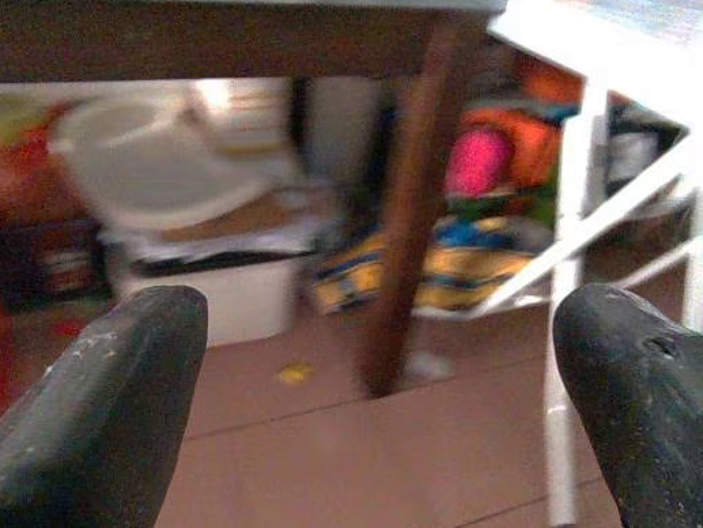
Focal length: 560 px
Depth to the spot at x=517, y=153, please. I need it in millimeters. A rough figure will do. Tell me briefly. Its depth is about 1169 mm.
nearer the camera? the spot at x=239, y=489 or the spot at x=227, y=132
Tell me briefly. The spot at x=239, y=489, it seems.
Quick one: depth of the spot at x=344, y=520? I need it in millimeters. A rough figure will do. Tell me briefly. The spot at x=344, y=520 sits about 846 mm away.
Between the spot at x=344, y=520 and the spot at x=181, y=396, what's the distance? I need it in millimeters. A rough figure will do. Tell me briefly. Best guess: 848 mm.
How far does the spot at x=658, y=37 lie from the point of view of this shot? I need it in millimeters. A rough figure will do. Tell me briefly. That's 527 mm.
